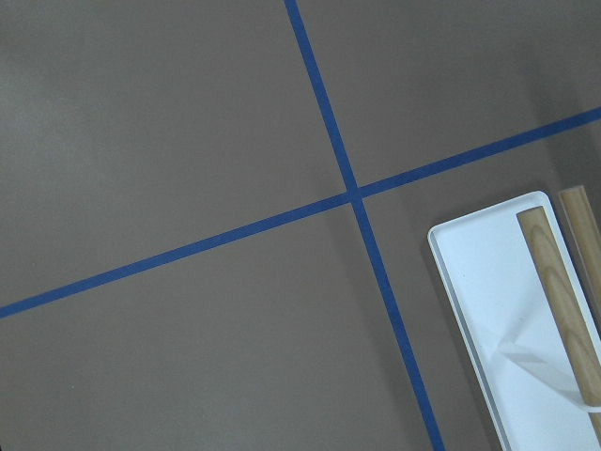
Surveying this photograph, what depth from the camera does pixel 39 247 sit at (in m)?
0.410

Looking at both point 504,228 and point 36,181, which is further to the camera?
point 36,181

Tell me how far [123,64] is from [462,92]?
1.009 feet

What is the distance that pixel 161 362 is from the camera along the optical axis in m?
0.402

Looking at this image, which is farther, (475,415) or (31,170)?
(31,170)

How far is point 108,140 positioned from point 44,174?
2.75 inches

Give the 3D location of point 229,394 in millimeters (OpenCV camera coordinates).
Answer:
(-65, 151, 397)

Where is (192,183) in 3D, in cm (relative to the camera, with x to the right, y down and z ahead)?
(-9.9, -4.1, 39.9)

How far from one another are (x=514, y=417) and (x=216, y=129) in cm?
36.4

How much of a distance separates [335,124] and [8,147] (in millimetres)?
309

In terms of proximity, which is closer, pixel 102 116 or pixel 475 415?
pixel 475 415

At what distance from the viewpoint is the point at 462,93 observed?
0.380 m

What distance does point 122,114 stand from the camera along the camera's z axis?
0.404 metres

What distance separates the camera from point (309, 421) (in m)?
0.391

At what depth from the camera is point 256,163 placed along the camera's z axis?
0.394 meters

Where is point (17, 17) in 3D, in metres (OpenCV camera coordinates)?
(-0.270, -0.200, 0.412)

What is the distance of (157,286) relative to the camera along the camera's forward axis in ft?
1.318

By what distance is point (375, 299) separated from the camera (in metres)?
0.386

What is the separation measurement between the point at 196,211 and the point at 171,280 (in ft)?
0.220

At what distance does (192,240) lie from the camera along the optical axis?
39.9 centimetres

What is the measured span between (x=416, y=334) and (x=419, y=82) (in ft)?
0.727
